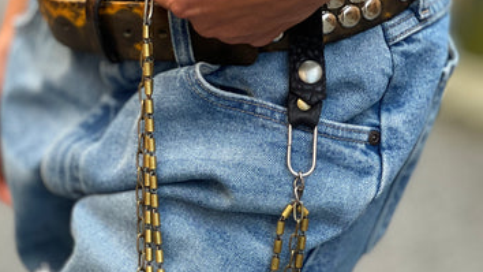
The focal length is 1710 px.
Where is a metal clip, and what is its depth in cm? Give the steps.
Position in the image: (311, 168)
Endpoints: (298, 197), (315, 126)
Apparent span = sqrt((315 - 298)^2 + (197 - 126)^2) = 73 px
Real span: about 4.7 cm
Distance = focal length * real span / apparent span = 1710 * 4.7 / 73 = 110.1 cm
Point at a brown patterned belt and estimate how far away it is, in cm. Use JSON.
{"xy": [124, 11], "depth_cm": 113.2}
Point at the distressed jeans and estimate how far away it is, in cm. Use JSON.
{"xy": [203, 246], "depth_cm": 112.1}
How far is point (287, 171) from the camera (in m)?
1.100
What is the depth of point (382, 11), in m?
1.117
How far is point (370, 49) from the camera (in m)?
1.114
